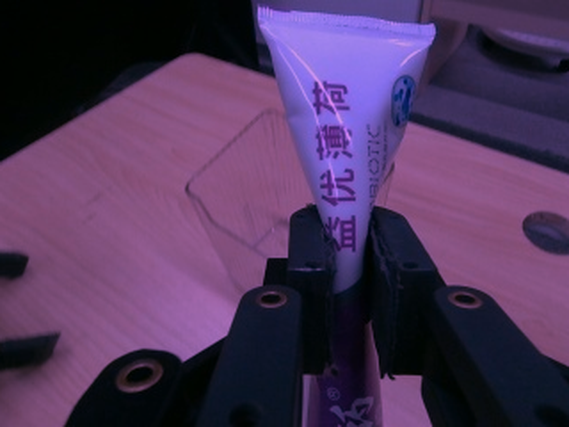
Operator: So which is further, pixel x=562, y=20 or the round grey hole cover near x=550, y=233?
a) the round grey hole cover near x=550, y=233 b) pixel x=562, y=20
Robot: b) pixel x=562, y=20
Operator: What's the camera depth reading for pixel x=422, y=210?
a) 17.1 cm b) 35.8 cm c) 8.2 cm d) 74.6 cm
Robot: b) 35.8 cm
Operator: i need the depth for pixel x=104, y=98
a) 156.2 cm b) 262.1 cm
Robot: a) 156.2 cm
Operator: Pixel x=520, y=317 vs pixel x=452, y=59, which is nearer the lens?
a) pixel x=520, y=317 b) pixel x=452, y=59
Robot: a) pixel x=520, y=317
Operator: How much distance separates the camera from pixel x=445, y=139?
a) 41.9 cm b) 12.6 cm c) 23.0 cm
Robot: a) 41.9 cm
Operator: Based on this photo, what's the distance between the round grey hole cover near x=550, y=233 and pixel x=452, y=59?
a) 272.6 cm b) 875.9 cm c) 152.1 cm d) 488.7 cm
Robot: c) 152.1 cm
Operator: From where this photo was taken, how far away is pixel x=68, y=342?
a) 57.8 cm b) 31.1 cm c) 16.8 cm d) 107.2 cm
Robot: b) 31.1 cm
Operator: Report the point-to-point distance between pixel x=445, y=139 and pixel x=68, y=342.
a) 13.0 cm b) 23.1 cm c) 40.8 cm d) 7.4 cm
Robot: c) 40.8 cm
